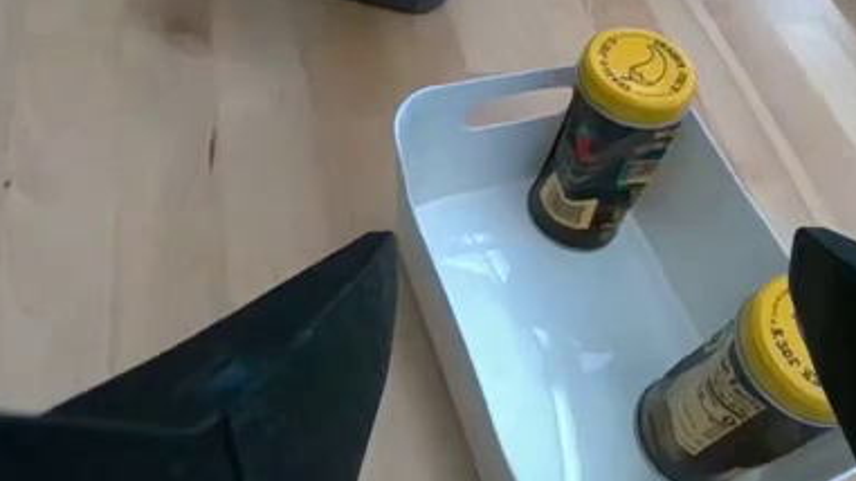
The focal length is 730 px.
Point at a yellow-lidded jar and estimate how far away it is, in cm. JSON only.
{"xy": [735, 407], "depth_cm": 24.9}
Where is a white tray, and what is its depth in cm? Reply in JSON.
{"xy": [560, 324], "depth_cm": 34.2}
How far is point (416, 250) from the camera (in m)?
0.308
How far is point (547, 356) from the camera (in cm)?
33.1
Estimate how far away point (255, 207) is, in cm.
35.0
